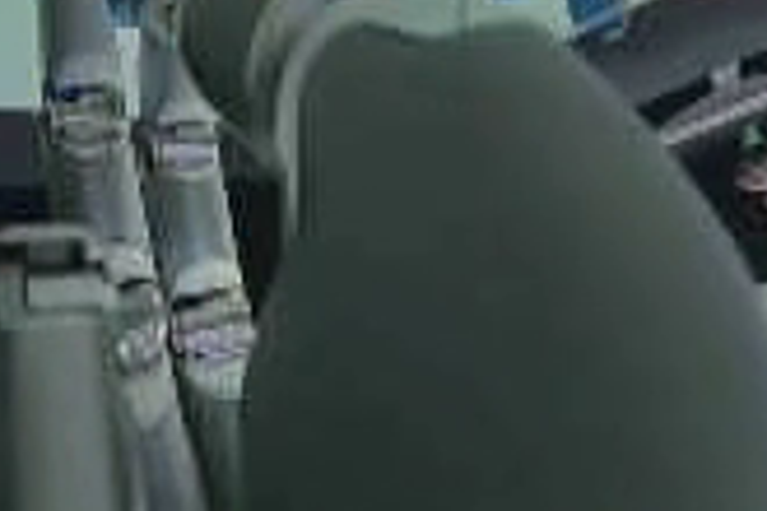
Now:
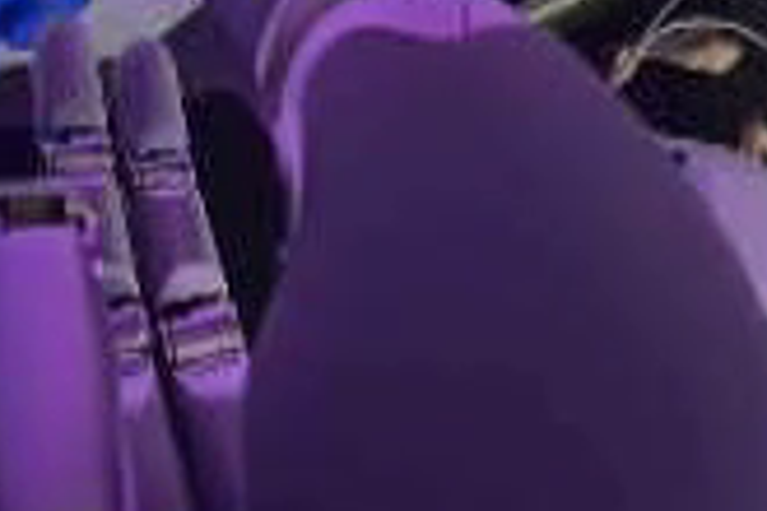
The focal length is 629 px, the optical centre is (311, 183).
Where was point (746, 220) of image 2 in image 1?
out of view
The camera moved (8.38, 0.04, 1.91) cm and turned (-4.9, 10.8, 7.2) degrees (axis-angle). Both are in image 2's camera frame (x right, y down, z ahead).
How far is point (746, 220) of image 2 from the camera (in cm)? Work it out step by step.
Match in image 1: out of view, so can't triangulate
Depth ~ 37.4 cm
